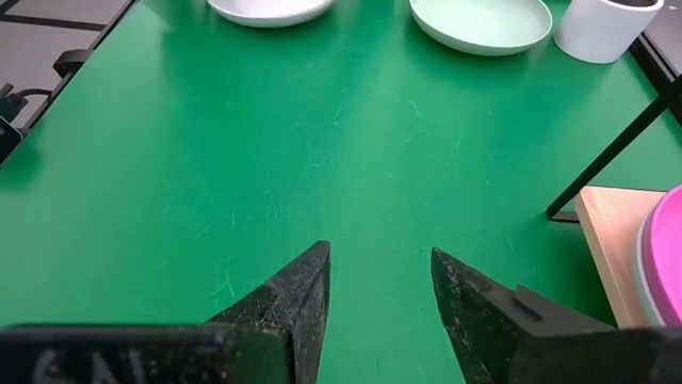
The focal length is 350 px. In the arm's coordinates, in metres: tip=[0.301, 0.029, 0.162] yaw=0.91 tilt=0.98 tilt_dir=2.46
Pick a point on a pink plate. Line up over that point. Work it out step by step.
Pink plate: pixel (664, 234)
Spot straight below the gripper: (350, 356)
Offset right in the picture ≈ 0.203 m
Offset up in the picture ≈ 0.062 m
Picture right, in the arm's axes = (cos(yaw), sin(yaw)) = (cos(0.91), sin(0.91)) = (0.614, 0.790)
Picture up, in the arm's axes = (-sin(yaw), cos(yaw)) = (-0.790, 0.614)
Move = offset right * picture right + offset up * picture up = 0.203 * (0.614, 0.790) + 0.062 * (-0.790, 0.614) = (0.076, 0.198) m
Target = tip + move = (0.301, 0.029) + (0.076, 0.198) = (0.377, 0.227) m
Distance to move = sqrt(0.076^2 + 0.198^2) = 0.212 m
Lined up to begin with (within 0.02 m)? 0.212 >= 0.02, so no
